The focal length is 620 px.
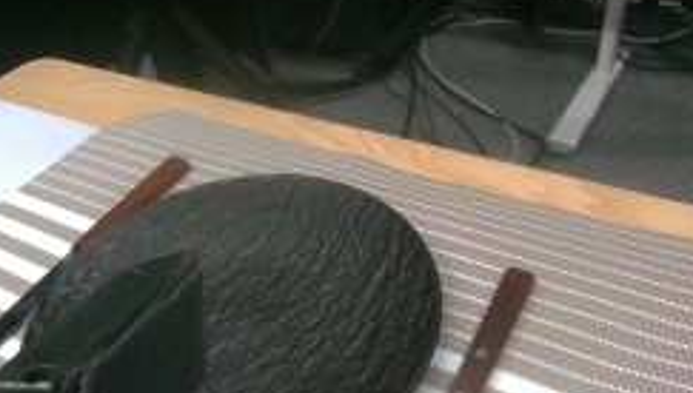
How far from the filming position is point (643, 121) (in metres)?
1.491

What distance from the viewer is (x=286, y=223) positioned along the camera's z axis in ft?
1.209

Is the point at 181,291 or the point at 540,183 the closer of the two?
the point at 181,291

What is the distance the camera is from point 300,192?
14.91 inches

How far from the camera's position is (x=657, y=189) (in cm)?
129.8

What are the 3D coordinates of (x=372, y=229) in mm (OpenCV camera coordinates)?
(15, 19, 349)

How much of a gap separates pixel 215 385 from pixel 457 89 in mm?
1503

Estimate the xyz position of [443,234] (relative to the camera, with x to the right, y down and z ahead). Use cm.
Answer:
(6.0, 2.4, 37.4)

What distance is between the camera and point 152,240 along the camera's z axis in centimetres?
36.8

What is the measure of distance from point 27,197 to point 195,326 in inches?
16.06

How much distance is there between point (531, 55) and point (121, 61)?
1.093 m

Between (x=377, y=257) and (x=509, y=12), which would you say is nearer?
(x=377, y=257)

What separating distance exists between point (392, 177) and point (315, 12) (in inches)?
48.65

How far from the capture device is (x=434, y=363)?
11.80 inches

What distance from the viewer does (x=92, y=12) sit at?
1355 mm

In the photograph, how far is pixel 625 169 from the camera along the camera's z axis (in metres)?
1.360

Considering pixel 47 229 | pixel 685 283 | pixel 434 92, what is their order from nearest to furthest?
pixel 685 283 → pixel 47 229 → pixel 434 92

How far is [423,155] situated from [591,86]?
128.2 cm

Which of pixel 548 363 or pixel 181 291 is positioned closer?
pixel 181 291

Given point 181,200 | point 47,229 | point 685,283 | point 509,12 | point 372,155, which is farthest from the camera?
point 509,12

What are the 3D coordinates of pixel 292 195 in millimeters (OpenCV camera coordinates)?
(-32, 0, 379)

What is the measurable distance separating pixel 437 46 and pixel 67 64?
1.402 metres

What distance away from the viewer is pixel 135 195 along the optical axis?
41.3 cm
